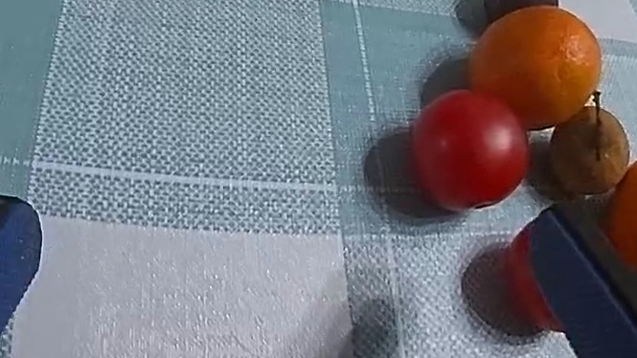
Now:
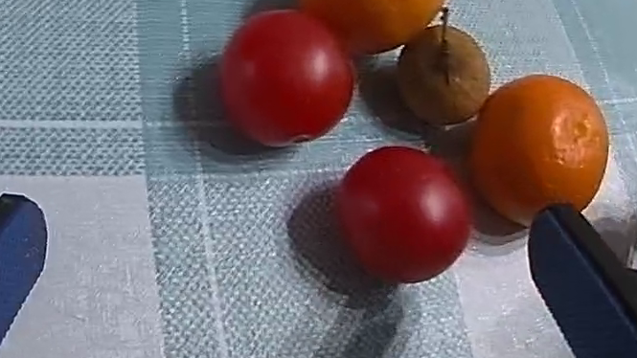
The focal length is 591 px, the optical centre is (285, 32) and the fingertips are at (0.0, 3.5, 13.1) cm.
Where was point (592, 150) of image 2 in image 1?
out of view
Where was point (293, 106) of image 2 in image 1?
[480, 177]
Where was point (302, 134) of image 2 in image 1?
[484, 201]
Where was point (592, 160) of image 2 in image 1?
out of view
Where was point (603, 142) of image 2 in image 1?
out of view
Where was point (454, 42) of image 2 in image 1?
[605, 122]
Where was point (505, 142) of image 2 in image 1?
out of view
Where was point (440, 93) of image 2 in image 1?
[589, 167]
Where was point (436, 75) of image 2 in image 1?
[589, 151]
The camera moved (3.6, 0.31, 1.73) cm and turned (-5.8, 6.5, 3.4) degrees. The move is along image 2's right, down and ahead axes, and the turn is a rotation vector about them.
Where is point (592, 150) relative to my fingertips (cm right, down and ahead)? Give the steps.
Match in image 1: out of view, so can't triangulate
Estimated depth: about 14.9 cm
Right of the camera: about 8.7 cm
Down from the camera: about 3.4 cm
Offset = (right, down, depth) - fingertips = (8.7, 3.4, 14.9) - (0.0, 3.5, 13.1) = (8.7, -0.1, 1.8) cm
Between the fingers? no
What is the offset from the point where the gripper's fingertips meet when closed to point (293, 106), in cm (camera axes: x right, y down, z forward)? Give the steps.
Match in image 1: (480, 177)
Lens distortion: too large to triangulate
Estimated depth: about 14.2 cm
Right of the camera = (x - centre x) * depth / focal length = (293 - 285) * 14.2 / 591 = 0.2 cm
Down from the camera = (y - centre y) * depth / focal length = (106 - 32) * 14.2 / 591 = 1.8 cm
Offset = (right, down, depth) - fingertips = (0.2, 1.8, 14.2) - (0.0, 3.5, 13.1) = (0.2, -1.7, 1.1) cm
Between the fingers? no
